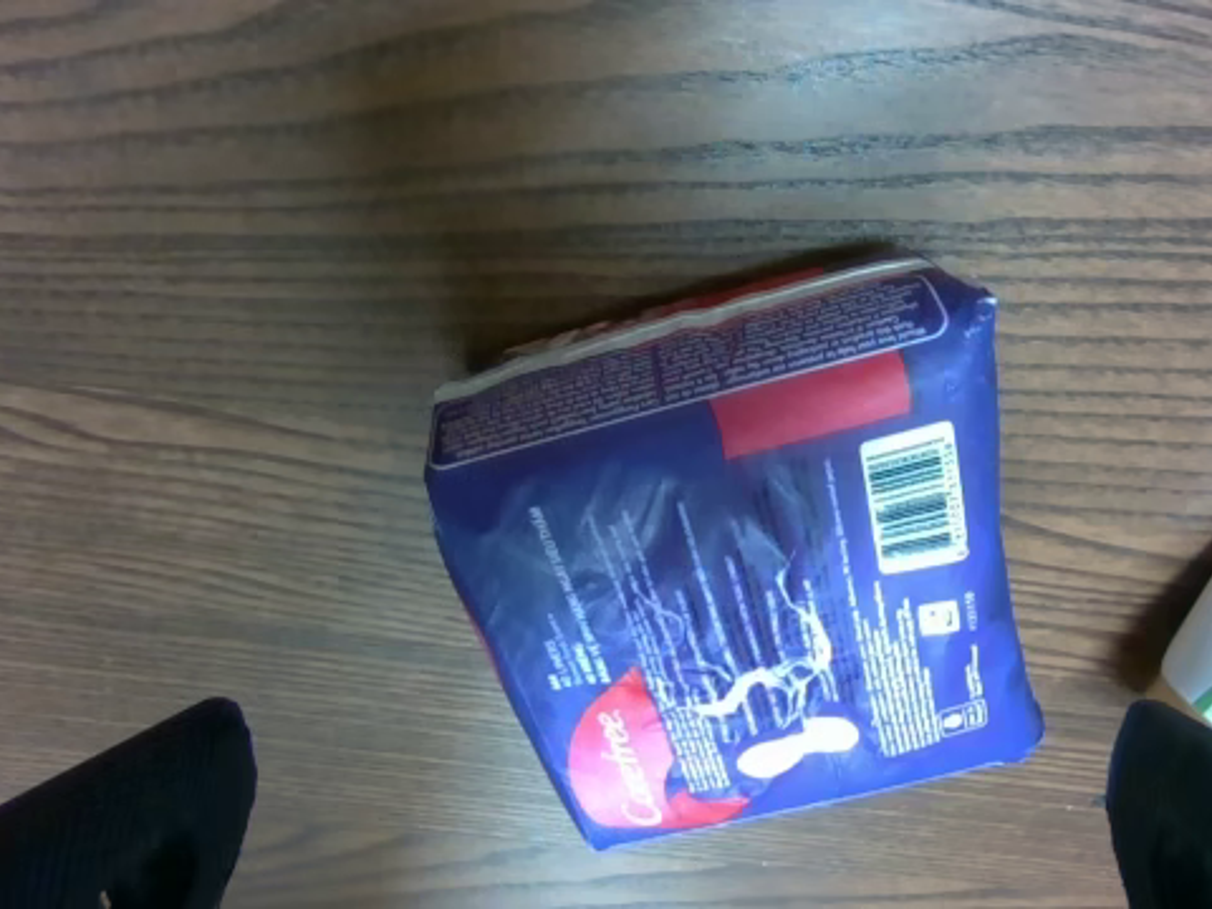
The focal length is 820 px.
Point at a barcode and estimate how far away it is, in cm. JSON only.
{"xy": [910, 458], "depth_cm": 16.2}
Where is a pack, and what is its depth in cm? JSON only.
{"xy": [715, 468], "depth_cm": 16.1}
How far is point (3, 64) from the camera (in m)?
0.18
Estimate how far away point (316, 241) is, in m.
0.20
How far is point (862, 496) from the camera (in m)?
0.17
